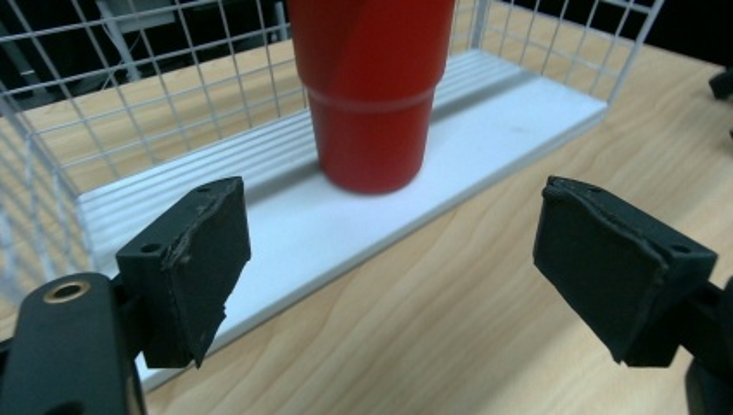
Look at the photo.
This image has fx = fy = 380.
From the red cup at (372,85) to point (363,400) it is 15.0cm.
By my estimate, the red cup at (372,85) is 18.6cm from the camera.
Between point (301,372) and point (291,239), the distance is 7.6cm.
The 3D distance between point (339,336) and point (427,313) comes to 4.9cm.
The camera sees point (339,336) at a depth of 19.4cm.
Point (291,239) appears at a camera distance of 22.4cm.
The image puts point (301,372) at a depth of 18.1cm.
